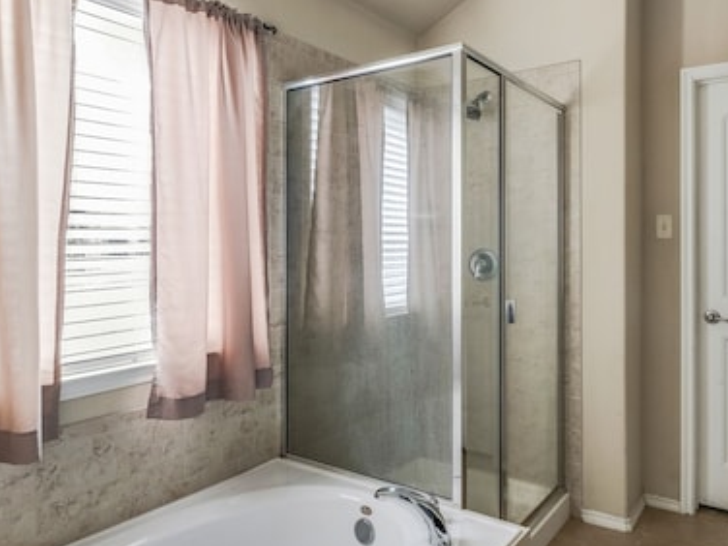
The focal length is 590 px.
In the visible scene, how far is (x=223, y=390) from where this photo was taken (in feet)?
6.92

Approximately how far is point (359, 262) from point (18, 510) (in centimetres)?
127

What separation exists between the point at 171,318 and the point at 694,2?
2.66m

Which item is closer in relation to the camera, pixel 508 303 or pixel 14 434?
pixel 14 434

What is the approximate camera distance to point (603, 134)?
256 cm

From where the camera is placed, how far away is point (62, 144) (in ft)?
5.37

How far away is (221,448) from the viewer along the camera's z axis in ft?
7.19

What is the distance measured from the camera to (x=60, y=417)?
1735 millimetres

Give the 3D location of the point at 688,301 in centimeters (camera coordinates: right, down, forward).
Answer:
(150, 13, 265)

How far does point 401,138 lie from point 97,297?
3.73ft

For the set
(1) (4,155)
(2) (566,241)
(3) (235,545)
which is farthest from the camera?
(2) (566,241)

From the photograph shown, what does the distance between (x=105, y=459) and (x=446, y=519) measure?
1043 millimetres

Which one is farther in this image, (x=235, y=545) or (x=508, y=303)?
(x=508, y=303)

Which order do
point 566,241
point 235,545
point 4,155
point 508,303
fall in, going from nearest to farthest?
point 4,155 → point 235,545 → point 508,303 → point 566,241

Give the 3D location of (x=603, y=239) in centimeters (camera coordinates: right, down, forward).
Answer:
(108, -16, 259)

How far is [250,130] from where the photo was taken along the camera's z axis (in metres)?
2.12

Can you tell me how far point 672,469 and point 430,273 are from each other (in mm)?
1655

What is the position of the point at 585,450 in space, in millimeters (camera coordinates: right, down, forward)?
(1020, 805, 2689)

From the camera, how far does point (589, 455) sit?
2.68 meters

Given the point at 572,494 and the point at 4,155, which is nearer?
the point at 4,155

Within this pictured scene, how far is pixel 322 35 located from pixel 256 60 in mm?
511

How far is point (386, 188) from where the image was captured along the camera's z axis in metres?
2.16

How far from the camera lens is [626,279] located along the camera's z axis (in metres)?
2.56
